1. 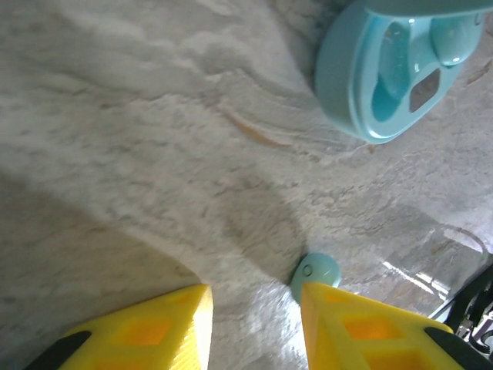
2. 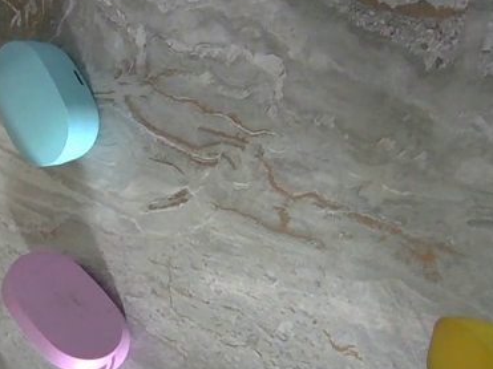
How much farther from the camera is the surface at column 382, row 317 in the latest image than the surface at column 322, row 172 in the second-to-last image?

3.5 in

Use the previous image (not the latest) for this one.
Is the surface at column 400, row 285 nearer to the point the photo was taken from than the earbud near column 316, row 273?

nope

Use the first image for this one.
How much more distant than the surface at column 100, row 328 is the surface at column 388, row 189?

approx. 2.8 in

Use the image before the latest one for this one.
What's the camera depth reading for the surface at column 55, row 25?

approx. 2.0 in

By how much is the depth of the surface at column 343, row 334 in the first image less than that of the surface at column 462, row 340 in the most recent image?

1.1 in

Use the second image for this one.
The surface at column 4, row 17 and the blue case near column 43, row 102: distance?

approx. 2.8 in

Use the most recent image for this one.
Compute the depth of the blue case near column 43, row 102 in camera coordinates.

approx. 8.4 in

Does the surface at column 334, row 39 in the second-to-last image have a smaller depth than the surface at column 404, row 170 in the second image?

yep

